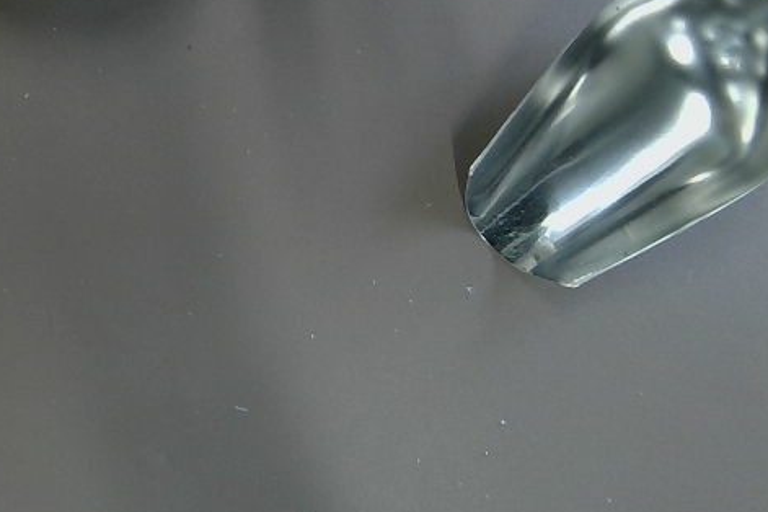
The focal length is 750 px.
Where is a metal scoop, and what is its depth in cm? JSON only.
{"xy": [643, 134], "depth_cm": 31.9}
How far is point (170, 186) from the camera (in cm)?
34.6
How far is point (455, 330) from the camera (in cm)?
34.6
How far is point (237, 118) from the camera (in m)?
0.35
